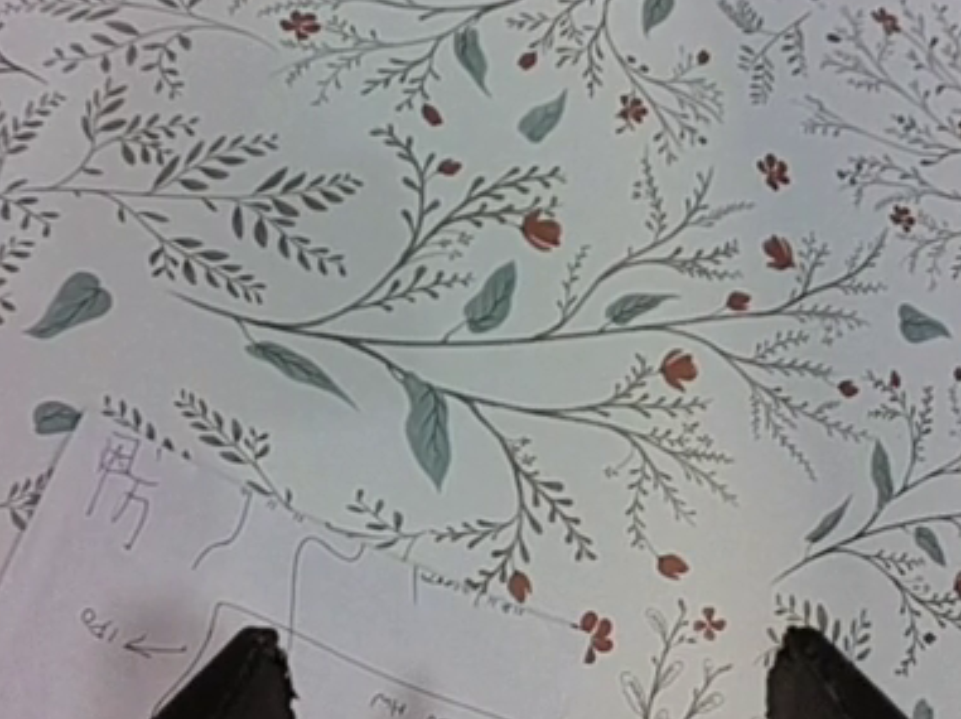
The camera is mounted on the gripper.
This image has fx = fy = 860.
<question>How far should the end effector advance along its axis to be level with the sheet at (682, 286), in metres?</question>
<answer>Approximately 0.23 m</answer>
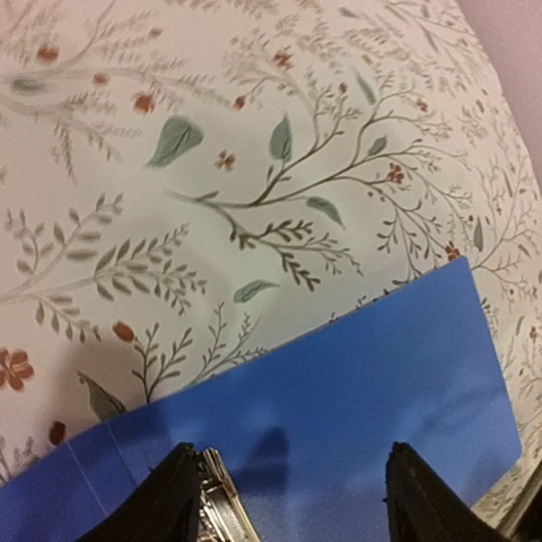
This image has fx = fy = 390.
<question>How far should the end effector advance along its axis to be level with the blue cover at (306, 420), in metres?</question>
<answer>Approximately 0.07 m</answer>
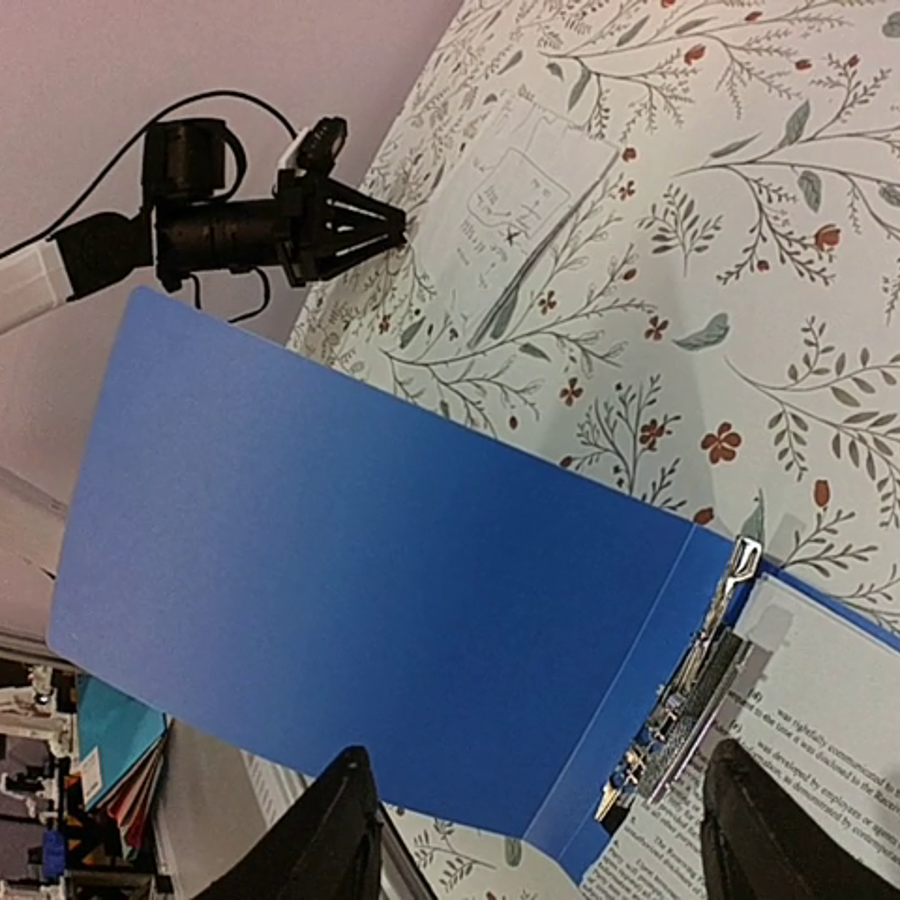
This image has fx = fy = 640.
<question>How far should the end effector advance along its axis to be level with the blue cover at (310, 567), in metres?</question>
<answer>Approximately 0.11 m</answer>
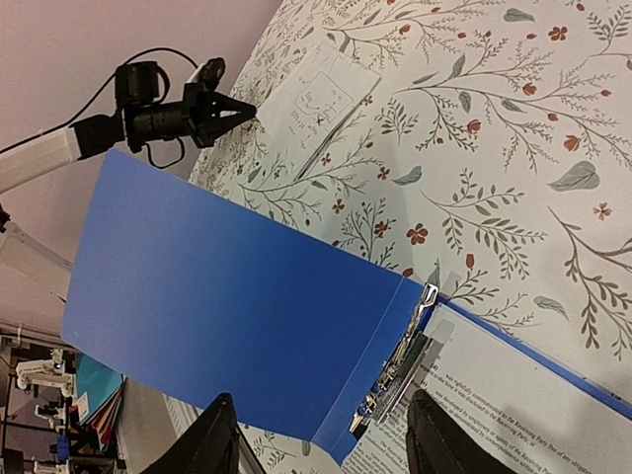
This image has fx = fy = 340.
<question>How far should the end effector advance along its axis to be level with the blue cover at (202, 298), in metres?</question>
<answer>Approximately 0.11 m</answer>
